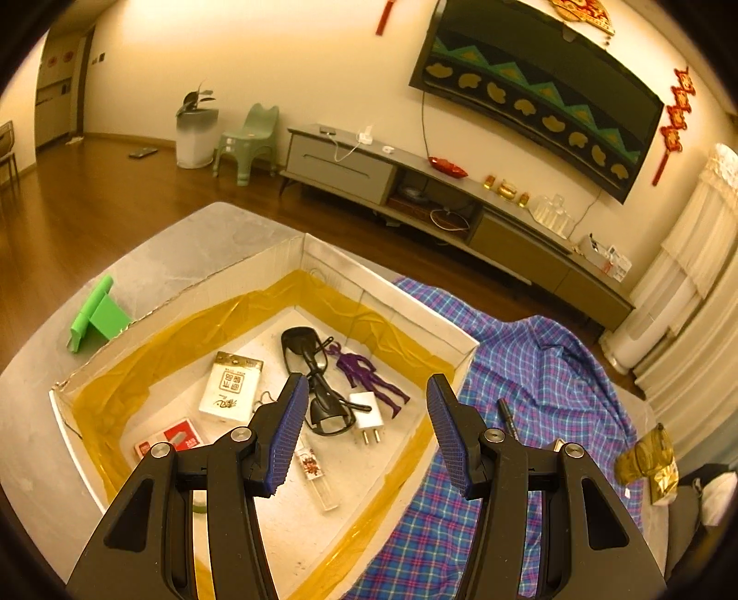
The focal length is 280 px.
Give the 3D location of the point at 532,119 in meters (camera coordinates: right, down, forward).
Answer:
(0.884, -0.985, 1.070)

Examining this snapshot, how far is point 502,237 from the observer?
1290 mm

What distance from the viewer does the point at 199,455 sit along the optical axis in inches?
2.67

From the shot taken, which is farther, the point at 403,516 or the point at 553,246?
the point at 553,246

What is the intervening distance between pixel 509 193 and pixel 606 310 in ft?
3.035

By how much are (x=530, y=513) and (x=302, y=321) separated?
39.6cm

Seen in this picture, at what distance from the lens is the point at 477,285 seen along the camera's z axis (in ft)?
4.891

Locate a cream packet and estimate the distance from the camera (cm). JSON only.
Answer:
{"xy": [232, 385], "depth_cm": 25.7}

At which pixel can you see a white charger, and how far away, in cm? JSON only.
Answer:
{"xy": [366, 410], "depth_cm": 28.4}

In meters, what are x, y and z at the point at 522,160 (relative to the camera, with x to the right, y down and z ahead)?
(0.915, -0.847, 1.312)

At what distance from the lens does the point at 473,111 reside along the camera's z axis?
1246 mm

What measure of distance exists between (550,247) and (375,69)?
4.622 ft

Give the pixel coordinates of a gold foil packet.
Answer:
[652,456]

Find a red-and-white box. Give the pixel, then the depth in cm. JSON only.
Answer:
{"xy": [170, 436], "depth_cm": 20.4}

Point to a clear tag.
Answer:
(316,470)

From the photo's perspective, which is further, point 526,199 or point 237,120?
point 237,120

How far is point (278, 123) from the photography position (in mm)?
1611

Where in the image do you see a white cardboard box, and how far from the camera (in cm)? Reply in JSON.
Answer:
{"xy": [461, 333], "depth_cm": 26.1}

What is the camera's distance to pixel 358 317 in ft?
1.069

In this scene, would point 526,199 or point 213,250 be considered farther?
point 526,199

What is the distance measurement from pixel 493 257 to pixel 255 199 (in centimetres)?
140.1

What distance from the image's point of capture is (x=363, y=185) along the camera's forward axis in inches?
55.80

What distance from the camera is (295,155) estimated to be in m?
1.421
